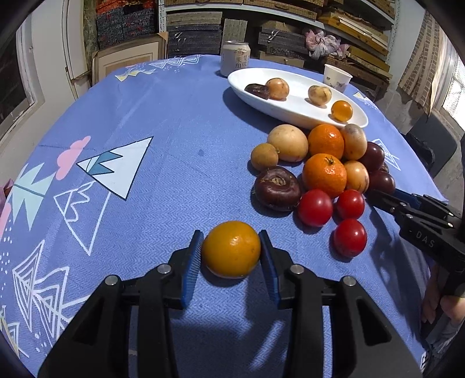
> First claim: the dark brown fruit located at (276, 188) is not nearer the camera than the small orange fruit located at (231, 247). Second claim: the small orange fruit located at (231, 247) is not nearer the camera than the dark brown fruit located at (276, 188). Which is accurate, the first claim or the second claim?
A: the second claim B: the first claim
B
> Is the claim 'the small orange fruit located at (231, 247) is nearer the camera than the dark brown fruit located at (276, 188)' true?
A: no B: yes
B
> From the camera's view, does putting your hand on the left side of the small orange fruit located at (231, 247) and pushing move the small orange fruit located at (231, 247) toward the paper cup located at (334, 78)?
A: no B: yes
B
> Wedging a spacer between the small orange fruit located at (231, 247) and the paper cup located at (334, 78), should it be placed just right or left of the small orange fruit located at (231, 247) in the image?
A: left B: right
B
